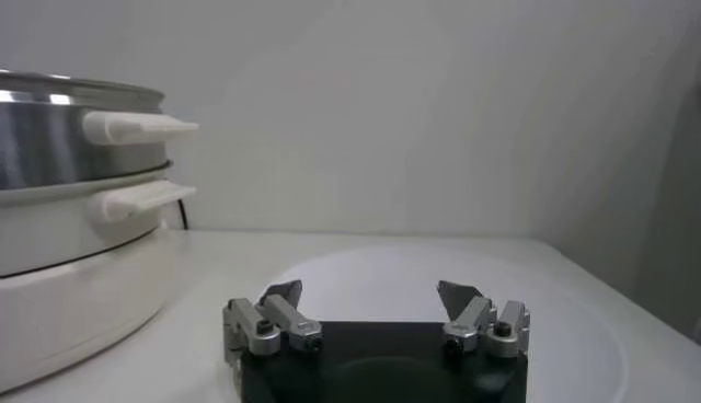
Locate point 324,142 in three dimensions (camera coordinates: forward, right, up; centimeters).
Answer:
(61.0, -5.1, 10.2)

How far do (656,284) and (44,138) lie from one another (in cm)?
88.7

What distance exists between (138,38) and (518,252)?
0.711m

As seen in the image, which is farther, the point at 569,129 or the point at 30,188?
the point at 569,129

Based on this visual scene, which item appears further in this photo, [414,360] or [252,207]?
[252,207]

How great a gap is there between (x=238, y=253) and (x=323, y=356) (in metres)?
0.433

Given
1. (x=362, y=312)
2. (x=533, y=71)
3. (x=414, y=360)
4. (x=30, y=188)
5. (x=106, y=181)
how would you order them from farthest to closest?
1. (x=533, y=71)
2. (x=362, y=312)
3. (x=106, y=181)
4. (x=30, y=188)
5. (x=414, y=360)

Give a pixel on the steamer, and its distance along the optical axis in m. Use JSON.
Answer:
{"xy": [67, 142], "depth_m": 0.254}

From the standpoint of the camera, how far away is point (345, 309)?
369 mm

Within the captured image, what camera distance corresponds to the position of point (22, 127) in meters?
0.232

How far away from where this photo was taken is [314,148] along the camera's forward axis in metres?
0.613

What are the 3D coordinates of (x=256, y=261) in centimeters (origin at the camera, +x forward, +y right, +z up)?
(51.2, -14.0, -8.3)

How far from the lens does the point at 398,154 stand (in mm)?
610

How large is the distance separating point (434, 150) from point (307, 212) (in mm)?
246

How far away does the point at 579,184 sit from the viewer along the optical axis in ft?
2.007

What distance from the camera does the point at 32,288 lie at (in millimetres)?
246

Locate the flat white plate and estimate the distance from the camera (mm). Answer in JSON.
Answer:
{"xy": [461, 274], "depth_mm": 451}

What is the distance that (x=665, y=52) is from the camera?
21.82 inches

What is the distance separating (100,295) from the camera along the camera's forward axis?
11.30 inches
